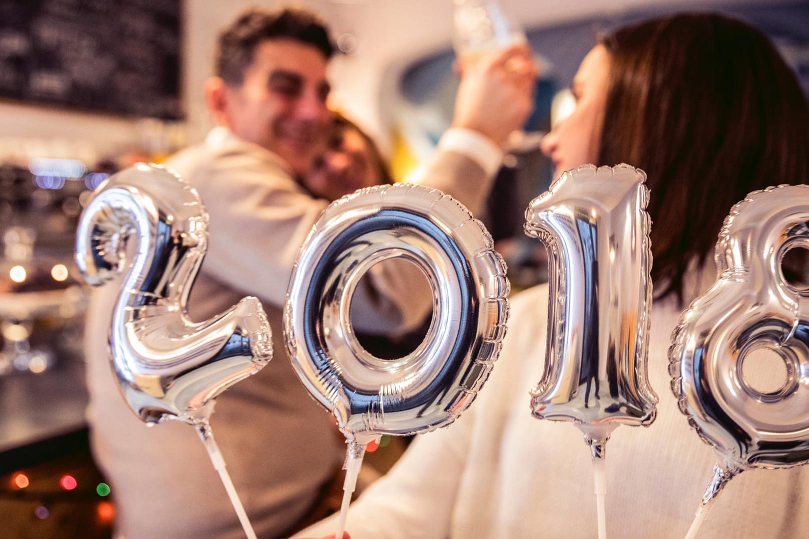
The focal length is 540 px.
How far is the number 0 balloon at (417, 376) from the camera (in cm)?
33.6
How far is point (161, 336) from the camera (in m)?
0.377
